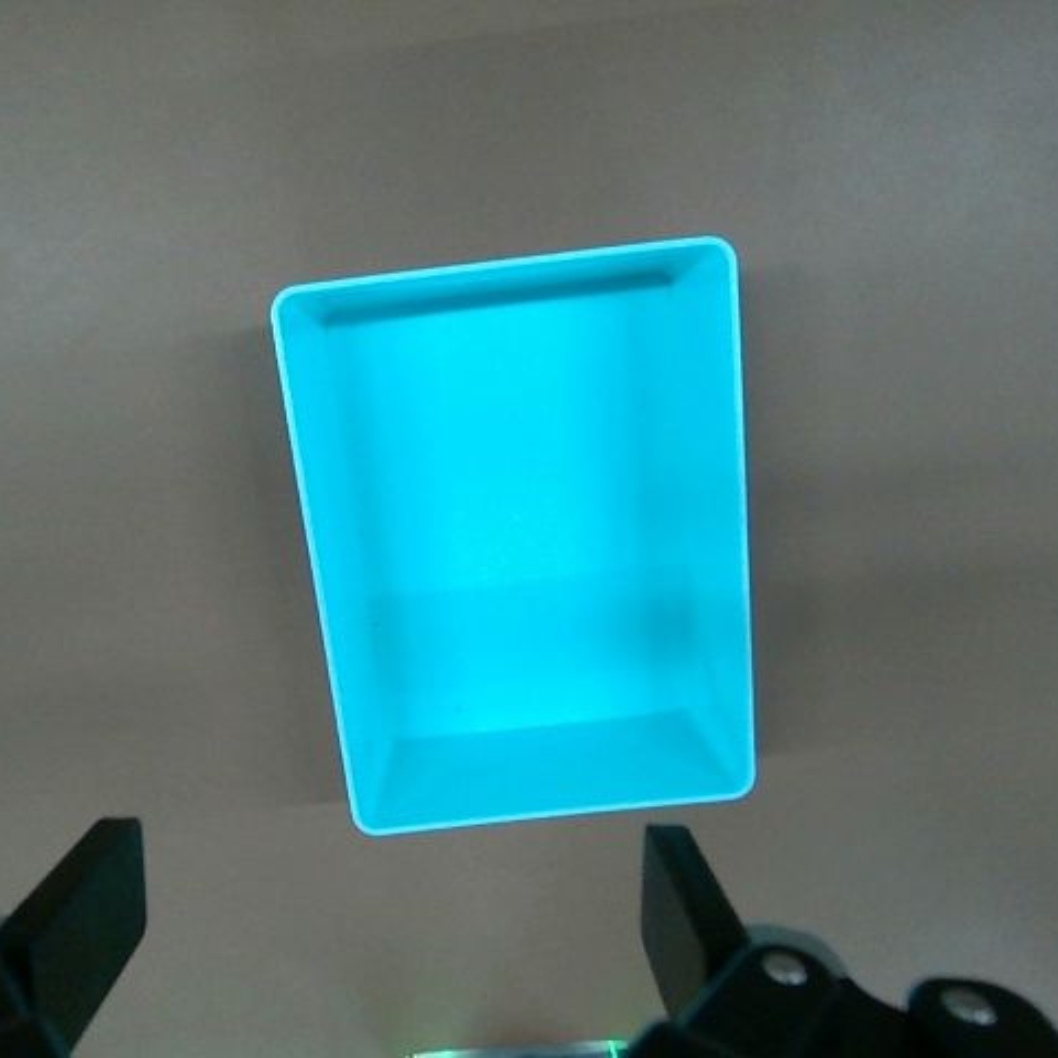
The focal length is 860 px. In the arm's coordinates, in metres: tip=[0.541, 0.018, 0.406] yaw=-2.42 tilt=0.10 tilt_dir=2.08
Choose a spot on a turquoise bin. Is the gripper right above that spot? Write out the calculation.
Turquoise bin: at (519, 435)
Where the gripper would land: (446, 495)
Gap right in the picture ≈ 0.046 m
Gap up in the picture ≈ 0.038 m
Picture right, in the arm's axes = (cos(yaw), sin(yaw)) = (cos(-2.42), sin(-2.42)) = (-0.751, -0.661)
Picture up, in the arm's axes = (-sin(yaw), cos(yaw)) = (0.661, -0.751)
Move = gap right × picture right + gap up × picture up = 0.046 × (-0.751, -0.661) + 0.038 × (0.661, -0.751) = (-0.009, -0.059) m
Target = tip + move = (0.541, 0.018) + (-0.009, -0.059) = (0.532, -0.041) m
Length of the move = √((-0.009)² + (-0.059)²) = 0.060 m
Lined up (within 0.02 m)? 0.060 ≥ 0.02, so no
